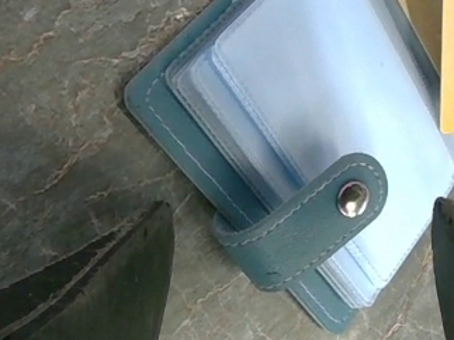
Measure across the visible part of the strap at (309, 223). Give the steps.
True size ~ 4.5 cm
Edge pixels: (232, 259), (387, 188)
Apparent size = sqrt((387 - 232)**2 + (259 - 188)**2) = 170 px
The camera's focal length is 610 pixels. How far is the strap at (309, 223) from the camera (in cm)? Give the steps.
Depth = focal length * true size / apparent size = 610 * 4.5 / 170 = 16.1 cm
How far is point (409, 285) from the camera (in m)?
0.216
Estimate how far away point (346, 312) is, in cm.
19.4
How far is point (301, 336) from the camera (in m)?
0.186
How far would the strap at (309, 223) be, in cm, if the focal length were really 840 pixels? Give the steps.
Depth = focal length * true size / apparent size = 840 * 4.5 / 170 = 22.2 cm
